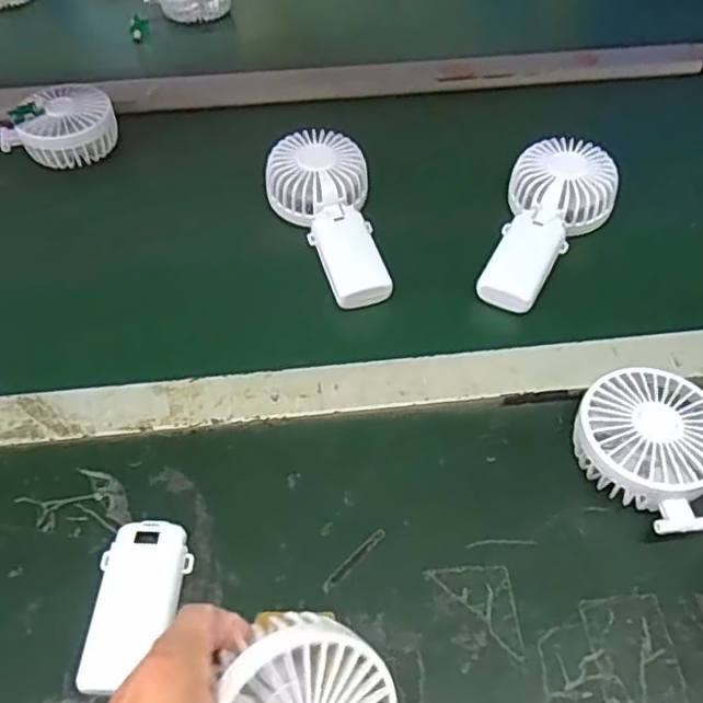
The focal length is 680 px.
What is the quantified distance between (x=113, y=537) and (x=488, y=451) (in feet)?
0.796

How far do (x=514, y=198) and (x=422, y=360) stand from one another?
0.189 meters

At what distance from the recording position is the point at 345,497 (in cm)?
43.3

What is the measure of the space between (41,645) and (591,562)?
31.9 cm

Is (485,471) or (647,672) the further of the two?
(485,471)

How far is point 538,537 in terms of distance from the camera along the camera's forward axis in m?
0.418

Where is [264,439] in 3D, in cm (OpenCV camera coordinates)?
(-5.8, 5.9, 45.7)

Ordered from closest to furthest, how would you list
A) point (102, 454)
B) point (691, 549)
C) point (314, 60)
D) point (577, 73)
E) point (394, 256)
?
point (691, 549) → point (102, 454) → point (394, 256) → point (577, 73) → point (314, 60)

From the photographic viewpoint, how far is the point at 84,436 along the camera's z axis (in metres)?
0.458

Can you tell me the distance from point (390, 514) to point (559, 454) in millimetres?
119

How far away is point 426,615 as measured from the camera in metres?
0.387

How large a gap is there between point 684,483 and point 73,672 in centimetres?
35.6

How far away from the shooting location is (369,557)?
409 mm

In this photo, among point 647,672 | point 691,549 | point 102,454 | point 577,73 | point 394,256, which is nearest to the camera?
point 647,672

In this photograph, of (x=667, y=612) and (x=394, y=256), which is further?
(x=394, y=256)

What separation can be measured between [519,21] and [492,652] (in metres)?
0.857

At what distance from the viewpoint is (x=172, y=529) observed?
1.342ft

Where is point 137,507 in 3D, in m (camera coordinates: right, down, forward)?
(-0.135, 0.098, 0.428)

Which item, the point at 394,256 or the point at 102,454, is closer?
the point at 102,454

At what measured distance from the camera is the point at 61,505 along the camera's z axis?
43.0cm

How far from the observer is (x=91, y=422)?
462 mm

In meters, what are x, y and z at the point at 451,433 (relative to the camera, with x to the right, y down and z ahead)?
(0.067, 0.055, 0.457)

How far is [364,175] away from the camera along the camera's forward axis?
58.9cm
